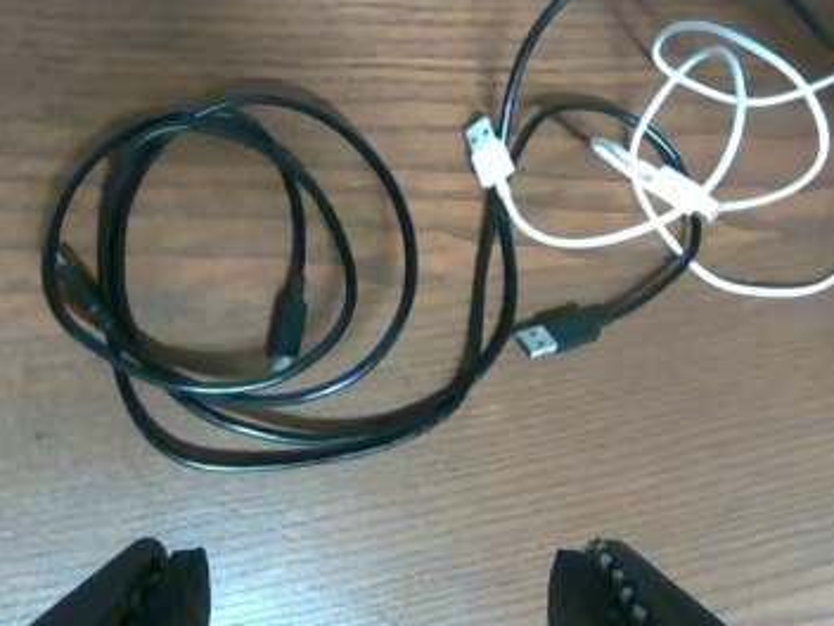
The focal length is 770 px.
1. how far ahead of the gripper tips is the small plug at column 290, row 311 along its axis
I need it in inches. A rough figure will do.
Approximately 7 in.
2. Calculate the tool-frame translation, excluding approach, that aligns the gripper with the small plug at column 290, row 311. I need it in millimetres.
Left 33 mm, then down 51 mm.
